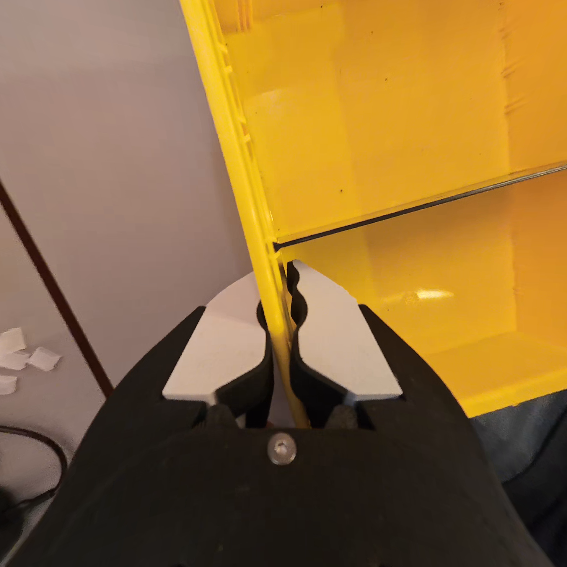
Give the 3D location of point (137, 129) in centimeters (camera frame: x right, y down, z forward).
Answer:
(-10.6, -11.1, 17.2)

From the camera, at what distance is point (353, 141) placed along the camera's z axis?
16.4cm

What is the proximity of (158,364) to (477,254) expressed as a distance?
0.757ft

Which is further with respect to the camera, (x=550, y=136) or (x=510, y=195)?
(x=510, y=195)

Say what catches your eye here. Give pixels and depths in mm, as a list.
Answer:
- dark strip [55,291]: 176 mm

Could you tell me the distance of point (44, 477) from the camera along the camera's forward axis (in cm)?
18.1

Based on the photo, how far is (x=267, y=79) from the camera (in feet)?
0.495

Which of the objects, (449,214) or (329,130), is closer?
(329,130)

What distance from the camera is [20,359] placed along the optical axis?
172 millimetres

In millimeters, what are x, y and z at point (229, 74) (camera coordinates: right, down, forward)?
(-23, -89, 102)

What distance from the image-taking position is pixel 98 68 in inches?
6.46

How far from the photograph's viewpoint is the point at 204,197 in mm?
185

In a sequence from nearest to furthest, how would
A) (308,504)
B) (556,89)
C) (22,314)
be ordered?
(308,504), (556,89), (22,314)

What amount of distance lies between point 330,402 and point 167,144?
0.201m

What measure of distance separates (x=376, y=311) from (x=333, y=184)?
102 mm

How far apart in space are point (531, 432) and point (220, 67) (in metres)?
0.415

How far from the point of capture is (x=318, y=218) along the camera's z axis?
0.558 feet

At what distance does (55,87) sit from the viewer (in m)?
0.160
